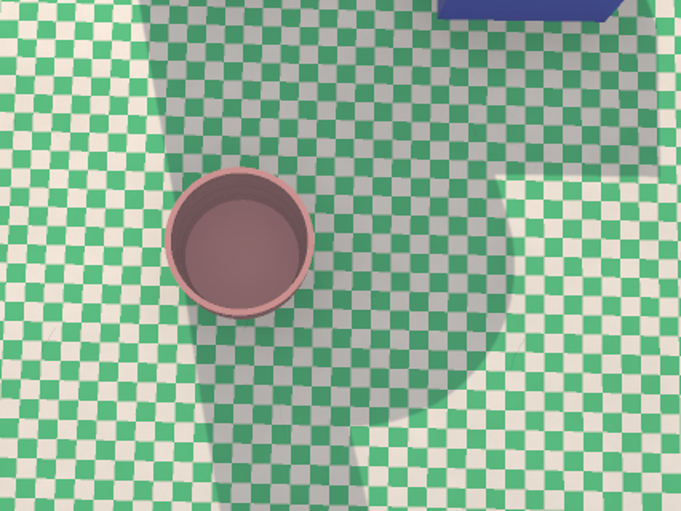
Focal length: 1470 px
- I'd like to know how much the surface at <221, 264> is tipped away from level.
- 0 deg
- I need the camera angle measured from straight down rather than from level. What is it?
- 6 deg
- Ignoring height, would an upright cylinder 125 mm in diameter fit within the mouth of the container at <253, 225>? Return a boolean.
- false
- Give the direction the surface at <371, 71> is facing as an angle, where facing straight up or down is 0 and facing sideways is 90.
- 0 deg
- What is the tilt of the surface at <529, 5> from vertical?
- 1 deg
